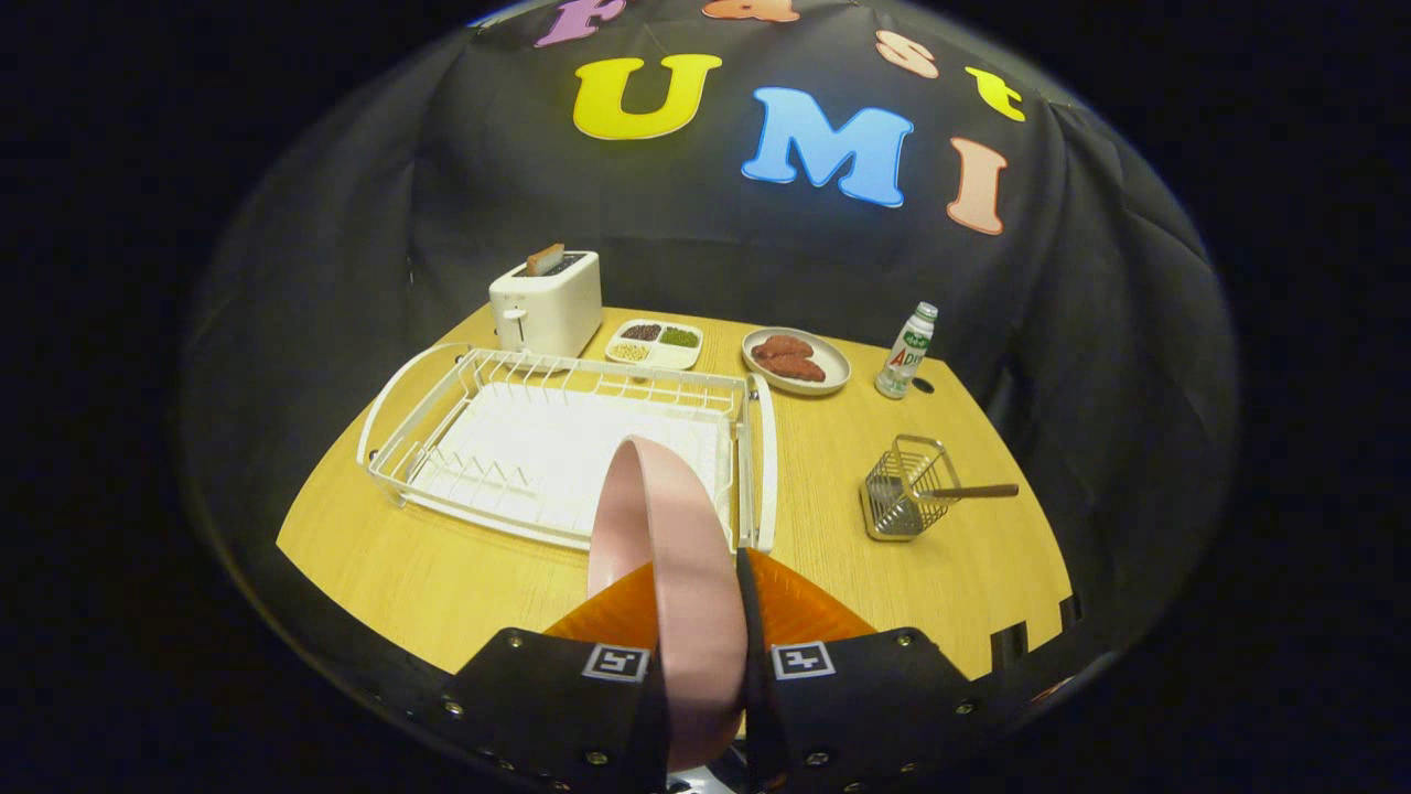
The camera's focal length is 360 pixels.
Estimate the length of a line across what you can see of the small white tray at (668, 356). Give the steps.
Actual size ≈ 16.6 cm
Edges: (611, 337), (700, 349)
Size in the image = √((700 − 611)² + (349 − 337)²) = 90 px
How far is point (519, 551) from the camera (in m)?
0.281
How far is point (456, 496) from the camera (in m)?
0.316
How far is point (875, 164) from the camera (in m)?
0.545
